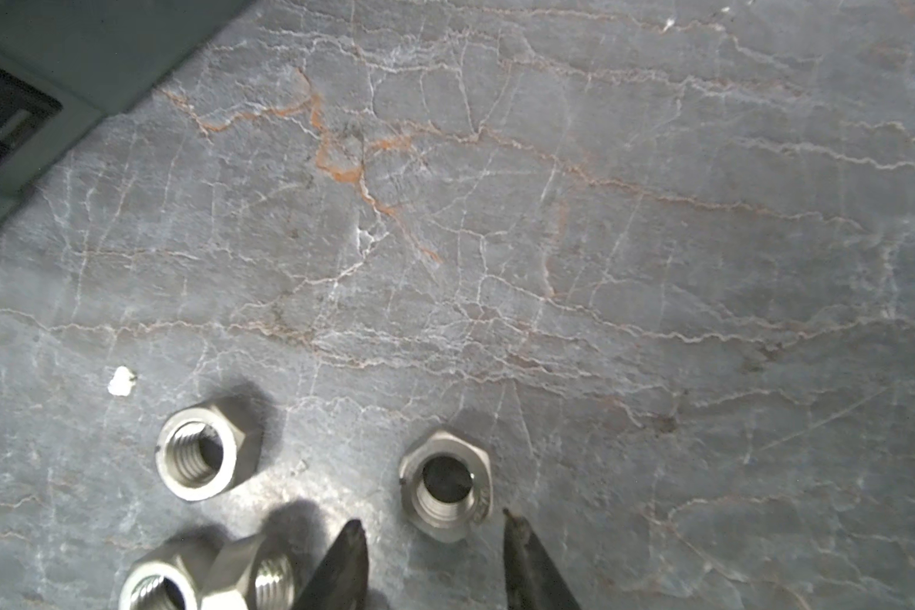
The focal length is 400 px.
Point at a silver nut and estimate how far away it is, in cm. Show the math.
Pixel: (444, 470)
Endpoints: (408, 519), (485, 451)
Size in pixels = √((485 − 408)² + (519 − 451)²) = 103 px
True size ≈ 2.8 cm
Depth = focal length × true size / size in pixels = 400 × 2.8 / 103 = 10.9 cm
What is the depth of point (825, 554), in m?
0.102
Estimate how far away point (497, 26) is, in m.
0.122
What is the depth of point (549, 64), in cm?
11.9
